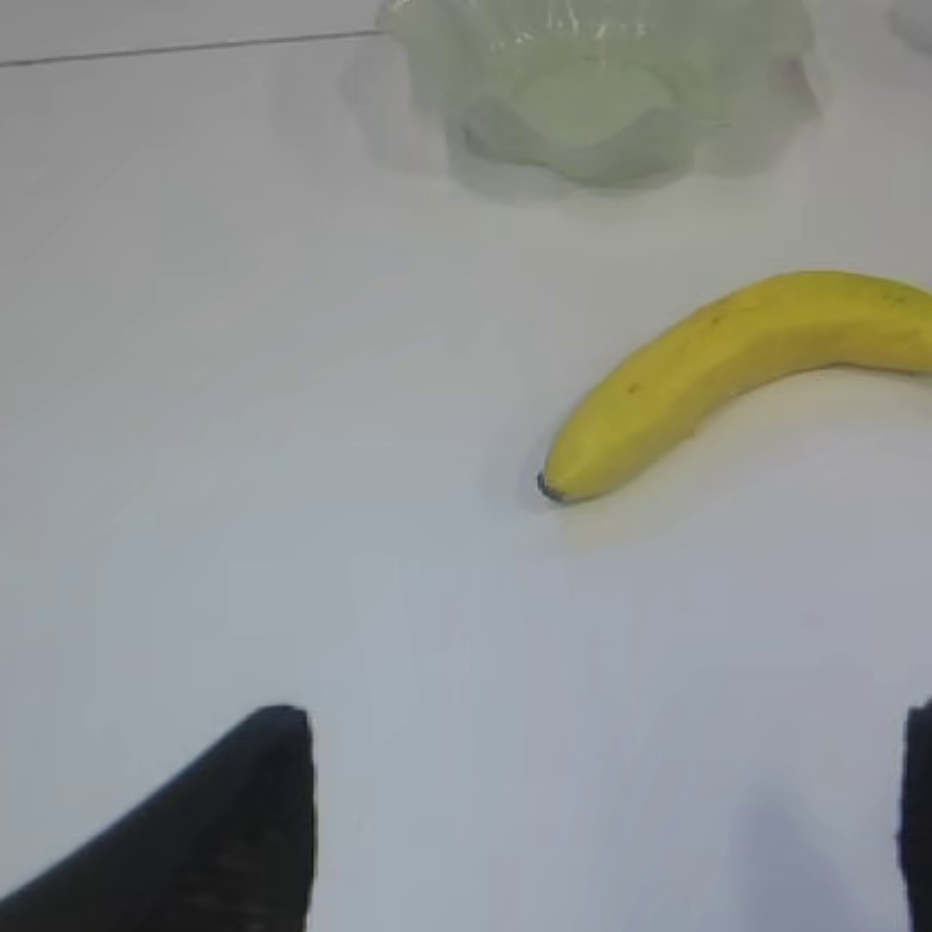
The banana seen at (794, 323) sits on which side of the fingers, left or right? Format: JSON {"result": "right"}
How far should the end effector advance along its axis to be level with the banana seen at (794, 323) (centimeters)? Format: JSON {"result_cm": 34.6}
